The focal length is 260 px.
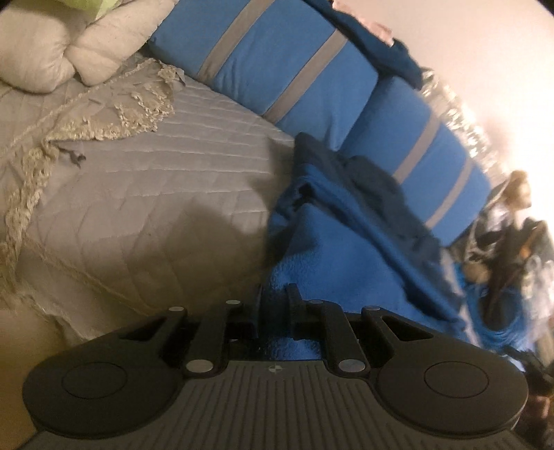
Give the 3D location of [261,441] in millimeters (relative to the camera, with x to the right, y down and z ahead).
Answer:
(-3, 41, 37)

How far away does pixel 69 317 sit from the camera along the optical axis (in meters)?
0.15

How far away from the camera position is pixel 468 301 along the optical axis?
0.65 m

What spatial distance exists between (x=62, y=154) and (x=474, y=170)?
1015 mm

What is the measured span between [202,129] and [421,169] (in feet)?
1.94

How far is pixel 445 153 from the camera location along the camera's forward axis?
619mm

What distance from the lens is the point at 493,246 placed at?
0.68 metres

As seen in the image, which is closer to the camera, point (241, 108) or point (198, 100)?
point (198, 100)

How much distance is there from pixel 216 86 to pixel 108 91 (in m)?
0.27

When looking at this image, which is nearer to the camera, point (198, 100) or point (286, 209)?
point (286, 209)

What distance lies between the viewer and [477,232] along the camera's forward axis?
28.95 inches

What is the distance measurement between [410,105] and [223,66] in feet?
1.63

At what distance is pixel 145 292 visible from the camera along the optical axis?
0.21m

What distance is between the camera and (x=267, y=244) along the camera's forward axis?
340 millimetres

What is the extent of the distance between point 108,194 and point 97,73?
0.29 metres

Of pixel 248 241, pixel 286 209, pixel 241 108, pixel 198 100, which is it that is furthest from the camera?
pixel 241 108

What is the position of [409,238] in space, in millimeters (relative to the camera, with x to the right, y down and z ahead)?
(326, 22, 564)

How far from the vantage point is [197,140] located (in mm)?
397

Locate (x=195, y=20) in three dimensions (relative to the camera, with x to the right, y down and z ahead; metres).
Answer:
(-0.176, -0.463, 0.407)

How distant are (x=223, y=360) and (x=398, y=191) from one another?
0.66m

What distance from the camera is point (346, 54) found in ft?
1.68

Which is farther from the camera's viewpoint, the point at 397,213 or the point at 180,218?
the point at 397,213

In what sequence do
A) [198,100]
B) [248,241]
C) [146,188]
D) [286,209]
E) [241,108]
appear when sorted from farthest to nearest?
[241,108] → [198,100] → [286,209] → [248,241] → [146,188]
